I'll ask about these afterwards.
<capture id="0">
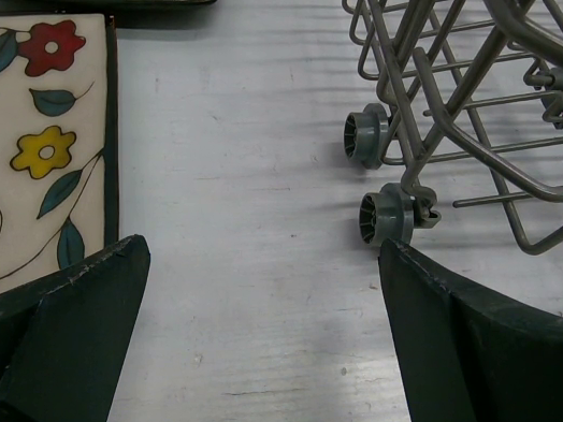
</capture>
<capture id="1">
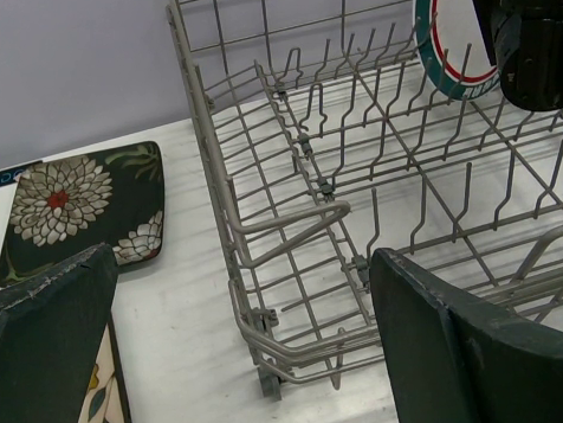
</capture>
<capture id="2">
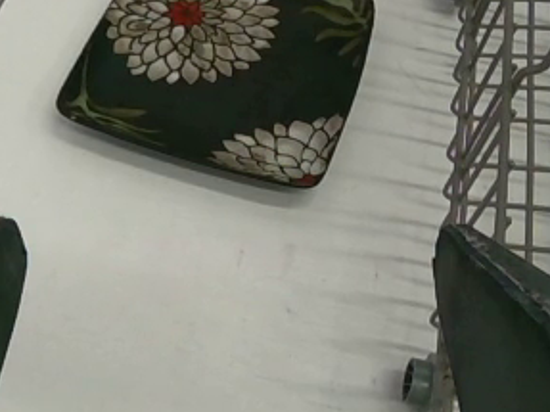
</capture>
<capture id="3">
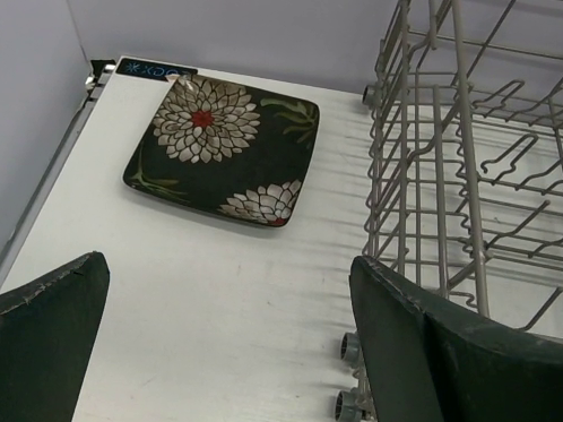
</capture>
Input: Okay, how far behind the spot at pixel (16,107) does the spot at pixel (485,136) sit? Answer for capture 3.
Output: 12.4 centimeters
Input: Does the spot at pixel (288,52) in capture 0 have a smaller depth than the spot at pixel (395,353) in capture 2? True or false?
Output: true
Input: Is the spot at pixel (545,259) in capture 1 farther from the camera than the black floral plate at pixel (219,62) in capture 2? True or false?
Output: false
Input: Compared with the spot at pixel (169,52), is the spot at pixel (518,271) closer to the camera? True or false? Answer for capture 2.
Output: true
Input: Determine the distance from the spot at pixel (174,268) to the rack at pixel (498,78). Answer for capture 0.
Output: 25.3 centimeters
